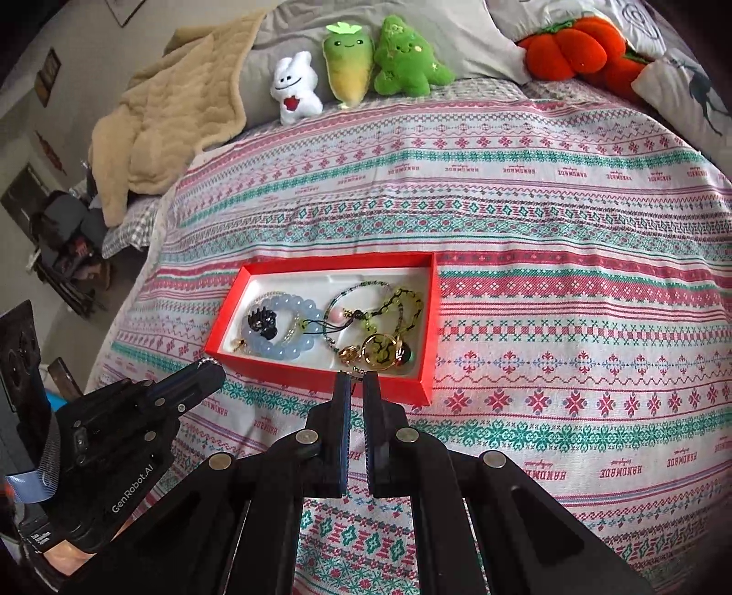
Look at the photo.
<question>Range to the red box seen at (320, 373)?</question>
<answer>I'd say 0.170m.</answer>
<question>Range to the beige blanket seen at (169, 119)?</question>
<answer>I'd say 0.638m.</answer>
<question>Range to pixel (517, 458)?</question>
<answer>I'd say 0.141m.</answer>
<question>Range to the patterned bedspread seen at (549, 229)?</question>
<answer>I'd say 0.215m.</answer>
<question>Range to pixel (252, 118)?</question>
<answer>I'd say 0.630m.</answer>
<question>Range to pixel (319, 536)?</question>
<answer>I'd say 0.152m.</answer>
